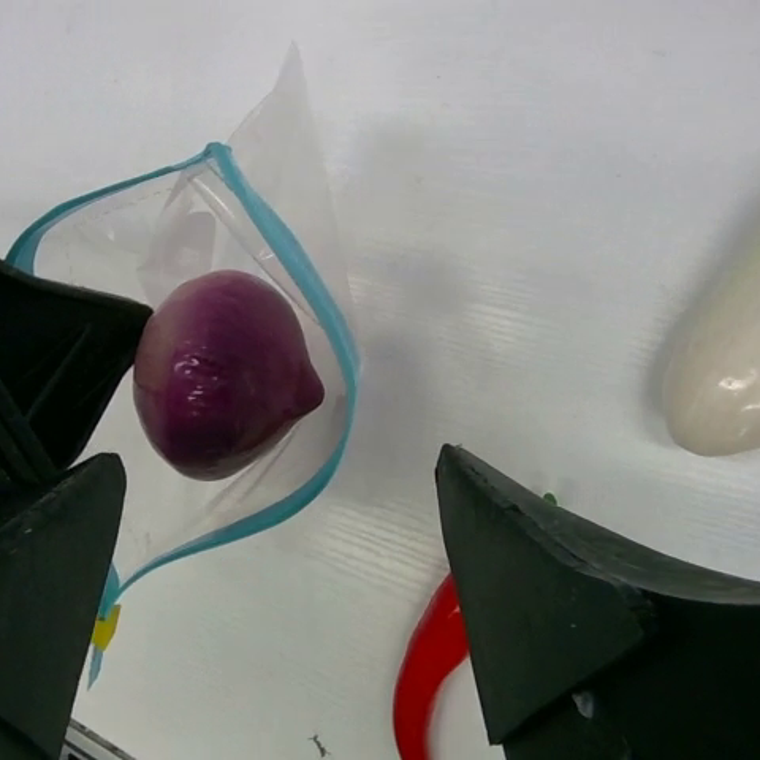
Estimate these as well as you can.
Question: If a hand at the photo's centre retreats from the round purple-red onion at <225, 379>, does it go right or left?
Answer: right

Question: If this photo were printed on thin paper and viewed from the front, which side would the round purple-red onion at <225, 379> be on, right or left?
Answer: left

Question: Suppose you tipped the photo onto its side so its top edge faced right. Which of the red chili at <436, 649> or the round purple-red onion at <225, 379> would sit nearer the left edge?
Answer: the red chili

